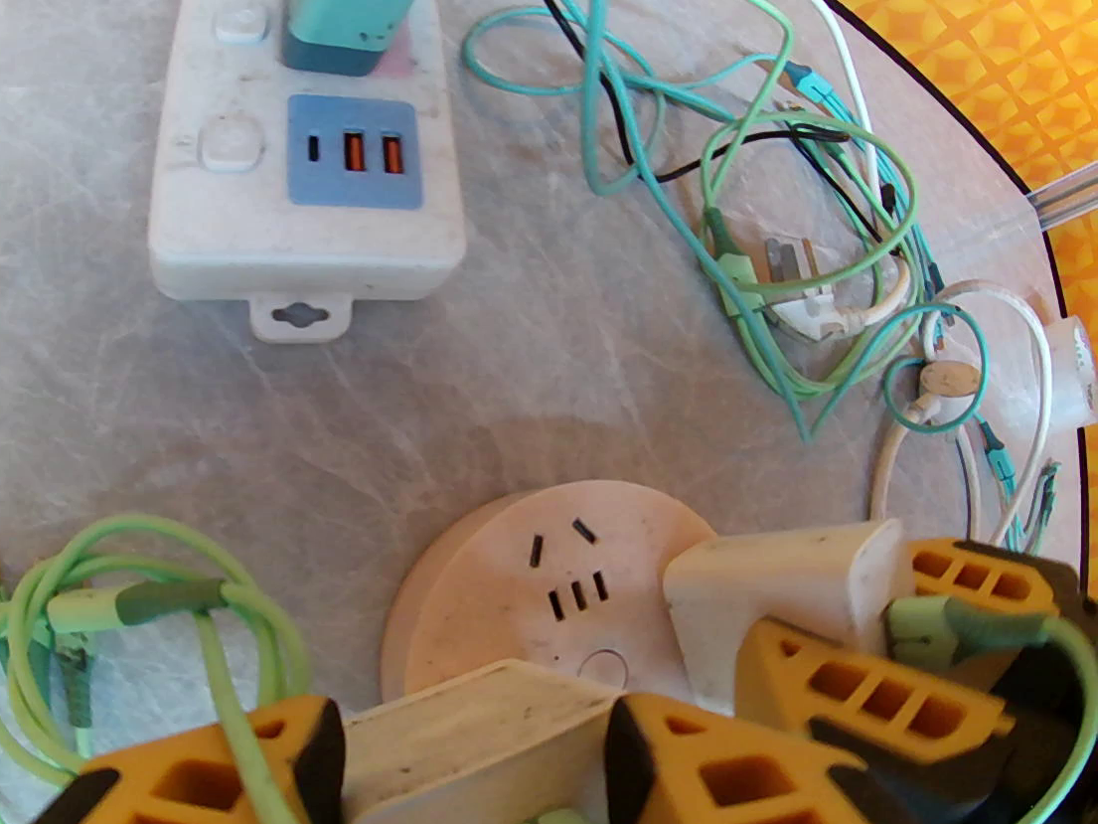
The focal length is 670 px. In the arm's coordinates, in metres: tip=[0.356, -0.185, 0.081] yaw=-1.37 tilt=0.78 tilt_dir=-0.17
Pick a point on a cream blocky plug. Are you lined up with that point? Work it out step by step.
Cream blocky plug: pixel (472, 745)
Going straight down, the gripper lands at: (321, 628)
Offset right in the image ≈ 0.008 m
Offset up in the image ≈ -0.010 m
Image right, in the arm's axes = (cos(yaw), sin(yaw)) = (cos(-1.37), sin(-1.37)) = (0.199, -0.980)
Image up, in the arm's axes = (-sin(yaw), cos(yaw)) = (0.980, 0.199)
Move = offset right · image right + offset up · image up = 0.008 · (0.199, -0.980) + (-0.010) · (0.980, 0.199) = (-0.008, -0.010) m
Target = tip + move = (0.356, -0.185) + (-0.008, -0.010) = (0.348, -0.195) m
Length of the move = √((-0.008)² + (-0.010)²) = 0.013 m
Lined up (within 0.02 m)? 0.013 < 0.02, so yes
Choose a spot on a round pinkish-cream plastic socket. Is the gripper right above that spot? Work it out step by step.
Round pinkish-cream plastic socket: pixel (511, 546)
Going straight down, the gripper lands at: (321, 628)
Offset right in the image ≈ 0.037 m
Offset up in the image ≈ 0.022 m
Image right, in the arm's axes = (cos(yaw), sin(yaw)) = (cos(-1.37), sin(-1.37)) = (0.199, -0.980)
Image up, in the arm's axes = (-sin(yaw), cos(yaw)) = (0.980, 0.199)
Move = offset right · image right + offset up · image up = 0.037 · (0.199, -0.980) + 0.022 · (0.980, 0.199) = (0.029, -0.032) m
Target = tip + move = (0.356, -0.185) + (0.029, -0.032) = (0.385, -0.217) m
Length of the move = √(0.029² + (-0.032)²) = 0.043 m
Lined up (within 0.02 m)? 0.043 ≥ 0.02, so no
